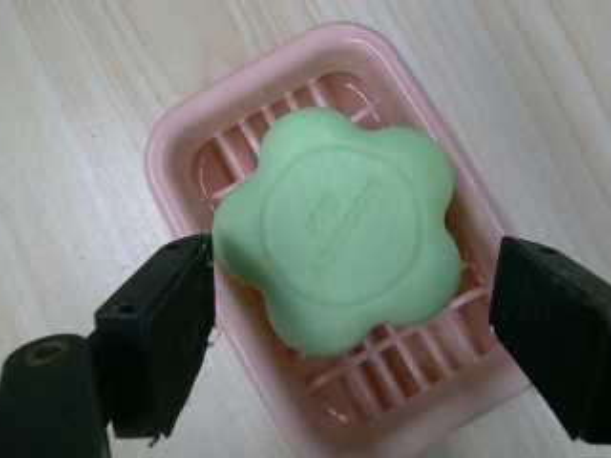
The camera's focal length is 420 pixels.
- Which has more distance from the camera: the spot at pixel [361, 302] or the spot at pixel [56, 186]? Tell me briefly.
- It's the spot at pixel [56, 186].
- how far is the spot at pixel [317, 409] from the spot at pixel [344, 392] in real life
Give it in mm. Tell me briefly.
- Approximately 12mm.
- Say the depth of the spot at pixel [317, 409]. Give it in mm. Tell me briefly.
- About 125mm from the camera.
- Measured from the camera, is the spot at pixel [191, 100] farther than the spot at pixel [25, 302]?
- No.
